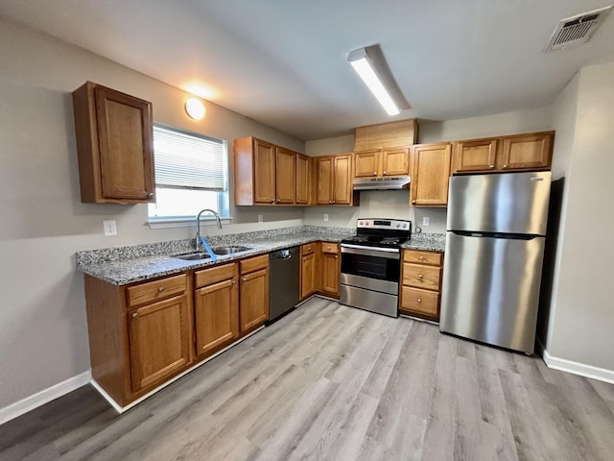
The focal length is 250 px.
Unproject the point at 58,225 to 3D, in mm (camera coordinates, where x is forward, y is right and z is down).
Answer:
(1822, -1799, -38)

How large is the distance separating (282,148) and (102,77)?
6.39 ft

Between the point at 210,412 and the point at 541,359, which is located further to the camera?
the point at 541,359

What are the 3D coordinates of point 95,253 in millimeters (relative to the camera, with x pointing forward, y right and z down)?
(1999, -1677, 179)

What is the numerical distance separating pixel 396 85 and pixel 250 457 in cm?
308

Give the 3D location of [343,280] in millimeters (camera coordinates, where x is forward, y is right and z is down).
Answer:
(3541, 519, 707)

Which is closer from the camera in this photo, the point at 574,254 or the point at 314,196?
the point at 574,254

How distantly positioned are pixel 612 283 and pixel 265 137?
392 centimetres

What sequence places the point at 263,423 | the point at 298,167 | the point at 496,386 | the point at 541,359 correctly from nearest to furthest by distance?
the point at 263,423
the point at 496,386
the point at 541,359
the point at 298,167

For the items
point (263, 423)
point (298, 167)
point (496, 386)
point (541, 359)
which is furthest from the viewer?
point (298, 167)

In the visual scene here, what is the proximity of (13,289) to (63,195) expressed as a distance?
689mm

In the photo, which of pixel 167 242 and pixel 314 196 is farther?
pixel 314 196

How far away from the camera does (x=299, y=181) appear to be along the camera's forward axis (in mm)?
3861

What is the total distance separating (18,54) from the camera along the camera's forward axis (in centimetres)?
163

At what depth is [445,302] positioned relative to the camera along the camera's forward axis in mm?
2799

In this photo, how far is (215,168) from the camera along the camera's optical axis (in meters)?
2.99

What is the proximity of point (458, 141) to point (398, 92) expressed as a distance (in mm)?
1053

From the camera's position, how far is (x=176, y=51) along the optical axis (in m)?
1.89

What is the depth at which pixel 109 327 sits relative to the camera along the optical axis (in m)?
1.76

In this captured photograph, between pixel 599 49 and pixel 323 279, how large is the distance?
11.1ft

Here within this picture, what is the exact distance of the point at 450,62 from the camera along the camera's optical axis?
202 cm

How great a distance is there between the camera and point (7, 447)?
4.80ft

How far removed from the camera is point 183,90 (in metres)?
2.55
